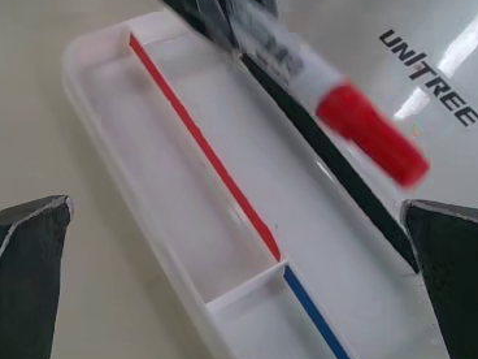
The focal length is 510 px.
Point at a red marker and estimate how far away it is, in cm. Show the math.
Position in the image: (318, 86)
Endpoints: (302, 104), (333, 67)
Size in the image = √((333 − 302)² + (104 − 67)²) = 48 px
Real size ≈ 1.3 cm
Depth = focal length × real size ÷ size in the image = 510 × 1.3 ÷ 48 = 13.8 cm
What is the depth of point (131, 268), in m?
0.20
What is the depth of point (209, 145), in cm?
22.5
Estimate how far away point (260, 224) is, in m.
0.21
